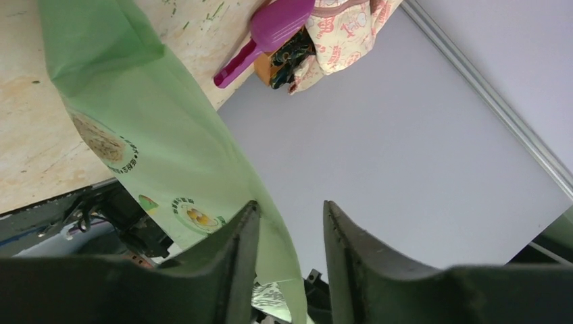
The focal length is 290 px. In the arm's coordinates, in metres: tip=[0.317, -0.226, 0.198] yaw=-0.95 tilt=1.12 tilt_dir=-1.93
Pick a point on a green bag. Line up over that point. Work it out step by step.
Green bag: pixel (150, 125)
Going straight down, the gripper lands at: (247, 162)
Error right in the image ~ -0.023 m
Error up in the image ~ -0.015 m (as if seen from straight overhead; perspective puts the point's pixel above the landing spot)
Image right, in the arm's axes = (cos(yaw), sin(yaw)) = (cos(-0.95), sin(-0.95)) = (0.582, -0.813)
Image up, in the arm's axes = (-sin(yaw), cos(yaw)) = (0.813, 0.582)
Move = error right * image right + error up * image up = -0.023 * (0.582, -0.813) + (-0.015) * (0.813, 0.582) = (-0.026, 0.010) m
New position = tip + move = (0.317, -0.226) + (-0.026, 0.010) = (0.291, -0.216) m
Distance to move = sqrt((-0.026)**2 + 0.010**2) = 0.028 m
Lined up already (within 0.02 m)? 0.028 >= 0.02, so no
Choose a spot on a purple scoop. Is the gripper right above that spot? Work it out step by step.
Purple scoop: pixel (279, 19)
Going straight down, the gripper lands at: (247, 162)
Error right in the image ~ 0.128 m
Error up in the image ~ -0.311 m (as if seen from straight overhead; perspective puts the point's pixel above the landing spot)
Image right, in the arm's axes = (cos(yaw), sin(yaw)) = (cos(-0.95), sin(-0.95)) = (0.582, -0.813)
Image up, in the arm's axes = (-sin(yaw), cos(yaw)) = (0.813, 0.582)
Move = error right * image right + error up * image up = 0.128 * (0.582, -0.813) + (-0.311) * (0.813, 0.582) = (-0.178, -0.285) m
New position = tip + move = (0.317, -0.226) + (-0.178, -0.285) = (0.139, -0.511) m
Distance to move = sqrt((-0.178)**2 + (-0.285)**2) = 0.336 m
Lined up (within 0.02 m)? 0.336 >= 0.02, so no
